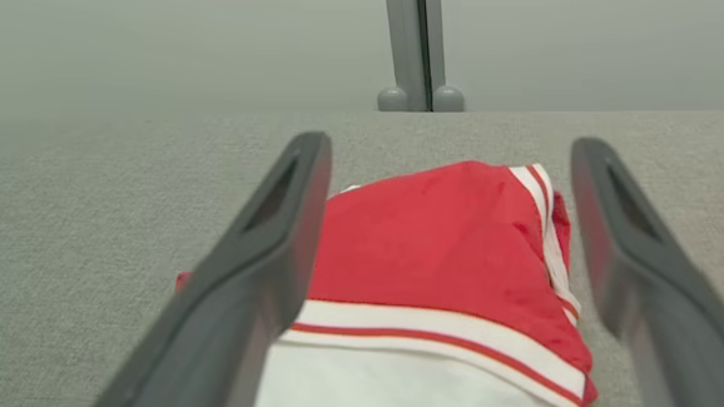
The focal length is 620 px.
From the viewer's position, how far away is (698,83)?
0.655 m

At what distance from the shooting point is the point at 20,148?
499 millimetres

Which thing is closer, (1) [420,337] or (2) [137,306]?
(1) [420,337]

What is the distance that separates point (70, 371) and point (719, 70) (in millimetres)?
673

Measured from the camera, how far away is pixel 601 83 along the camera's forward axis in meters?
0.687

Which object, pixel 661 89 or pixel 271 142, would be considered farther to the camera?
pixel 661 89

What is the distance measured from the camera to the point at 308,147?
4.07 inches

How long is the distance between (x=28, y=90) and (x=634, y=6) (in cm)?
81.2

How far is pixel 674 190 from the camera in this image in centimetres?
33.5

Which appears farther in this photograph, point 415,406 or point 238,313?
point 415,406

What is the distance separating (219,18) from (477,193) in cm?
57.8

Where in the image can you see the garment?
(435, 252)

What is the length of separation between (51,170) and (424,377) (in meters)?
0.334

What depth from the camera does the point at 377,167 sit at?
39.7cm

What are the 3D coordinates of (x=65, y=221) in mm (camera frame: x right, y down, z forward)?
(-173, 8, 394)

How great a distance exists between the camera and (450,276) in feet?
0.799

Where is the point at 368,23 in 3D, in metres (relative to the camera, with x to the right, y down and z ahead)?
(0.007, -0.216, 0.714)

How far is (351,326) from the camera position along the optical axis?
24.7 cm
